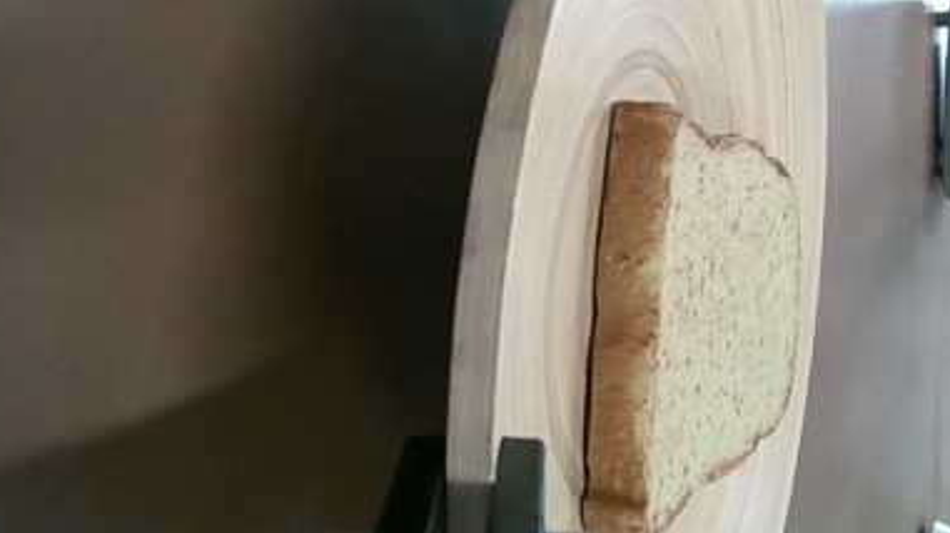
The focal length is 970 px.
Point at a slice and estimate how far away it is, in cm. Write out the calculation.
Pixel: (699, 255)
Edge pixels: (683, 504), (707, 134)
Span in pixels = sqrt((707 - 683)^2 + (504 - 134)^2) = 371 px
Physical span ≈ 10.2 cm
Depth = focal length * physical span / span in pixels = 970 * 10.2 / 371 = 26.7 cm
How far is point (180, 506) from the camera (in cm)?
19.7
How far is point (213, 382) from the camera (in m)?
0.203
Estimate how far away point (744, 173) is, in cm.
29.8
